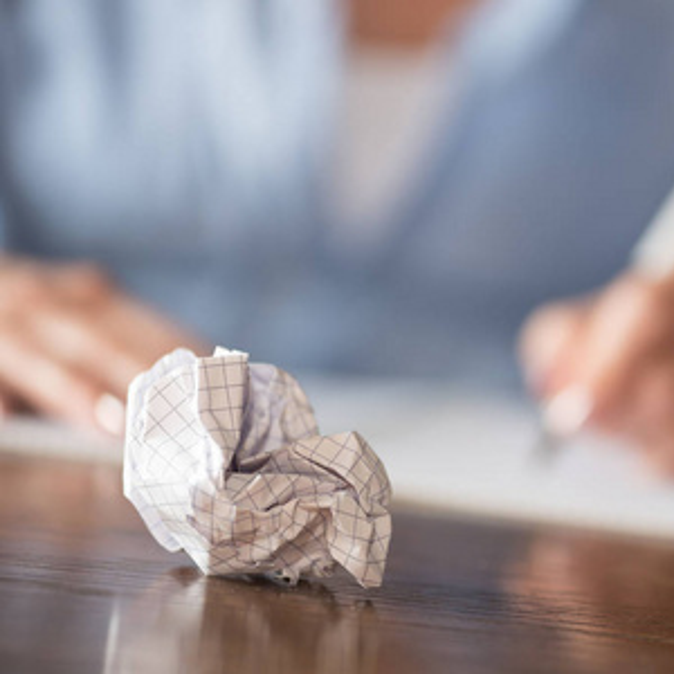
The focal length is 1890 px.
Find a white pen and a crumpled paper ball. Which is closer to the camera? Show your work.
White pen: at (659, 261), depth ≈ 67.9 cm
Crumpled paper ball: at (250, 472), depth ≈ 39.4 cm
Comparison: 39.4 < 67.9
Closer to the camera: crumpled paper ball
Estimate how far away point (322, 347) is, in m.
0.903
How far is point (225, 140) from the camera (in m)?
0.955
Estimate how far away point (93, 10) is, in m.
0.954
